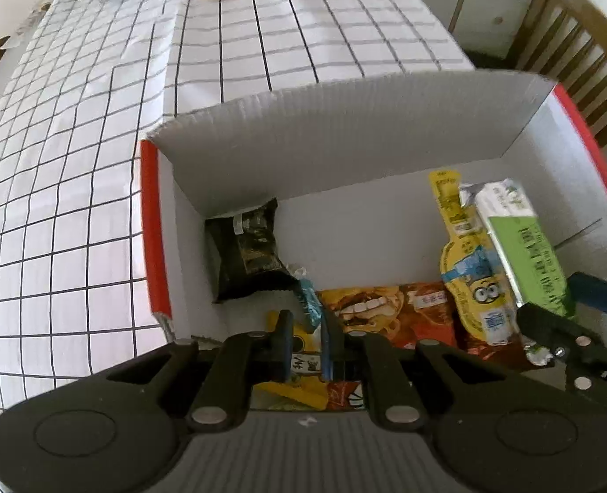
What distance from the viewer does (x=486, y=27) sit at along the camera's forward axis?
65.4 centimetres

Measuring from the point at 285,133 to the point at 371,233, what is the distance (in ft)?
0.338

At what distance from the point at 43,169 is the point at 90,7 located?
38.9cm

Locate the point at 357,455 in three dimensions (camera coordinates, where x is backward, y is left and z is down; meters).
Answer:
(-0.050, -0.010, 0.038)

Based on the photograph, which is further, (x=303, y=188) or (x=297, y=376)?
(x=303, y=188)

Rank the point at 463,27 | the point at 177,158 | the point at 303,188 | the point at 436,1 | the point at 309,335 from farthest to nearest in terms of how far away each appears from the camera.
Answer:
the point at 463,27
the point at 436,1
the point at 303,188
the point at 309,335
the point at 177,158

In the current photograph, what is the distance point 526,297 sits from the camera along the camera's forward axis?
0.157 metres

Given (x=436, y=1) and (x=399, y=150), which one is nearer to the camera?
(x=399, y=150)

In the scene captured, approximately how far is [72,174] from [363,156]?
0.919 ft

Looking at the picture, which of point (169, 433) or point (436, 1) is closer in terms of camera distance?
point (169, 433)

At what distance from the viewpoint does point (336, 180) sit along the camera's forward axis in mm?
241

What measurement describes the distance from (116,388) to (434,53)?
401mm

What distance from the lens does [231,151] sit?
0.181 meters

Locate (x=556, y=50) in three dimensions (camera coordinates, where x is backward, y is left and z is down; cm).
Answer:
(-56.7, -68.3, -52.5)

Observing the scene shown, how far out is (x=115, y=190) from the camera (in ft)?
0.851

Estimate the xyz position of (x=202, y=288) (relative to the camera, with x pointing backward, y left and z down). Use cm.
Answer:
(-18.9, 6.0, 2.5)

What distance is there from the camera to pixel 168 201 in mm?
153

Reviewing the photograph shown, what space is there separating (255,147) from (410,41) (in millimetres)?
269

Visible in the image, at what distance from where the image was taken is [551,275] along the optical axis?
0.159 meters

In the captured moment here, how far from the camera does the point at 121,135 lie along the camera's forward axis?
27.9 cm

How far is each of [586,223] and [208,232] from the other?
27.9cm

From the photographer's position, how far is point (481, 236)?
180 mm

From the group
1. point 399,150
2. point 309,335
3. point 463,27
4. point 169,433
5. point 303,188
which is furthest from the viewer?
point 463,27
